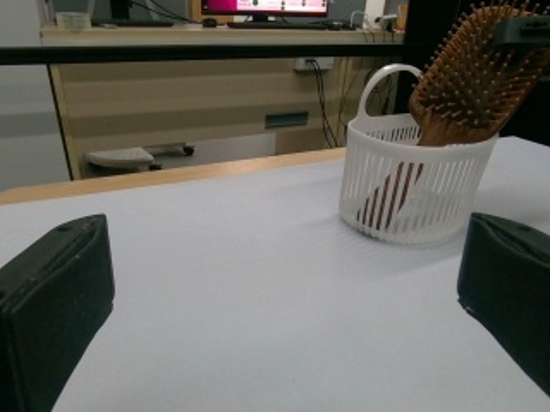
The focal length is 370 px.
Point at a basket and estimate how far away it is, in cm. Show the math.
Pixel: (409, 182)
Edges: (348, 137), (478, 181)
Span in pixels = sqrt((478 - 348)^2 + (181 - 137)^2) = 137 px
Real span ≈ 12.2 cm
Depth = focal length * real span / span in pixels = 370 * 12.2 / 137 = 32.9 cm
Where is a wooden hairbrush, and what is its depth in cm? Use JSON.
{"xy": [478, 81], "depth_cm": 31.0}
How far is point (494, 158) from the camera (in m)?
0.54
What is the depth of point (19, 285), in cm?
6.1
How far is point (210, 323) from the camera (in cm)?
24.5
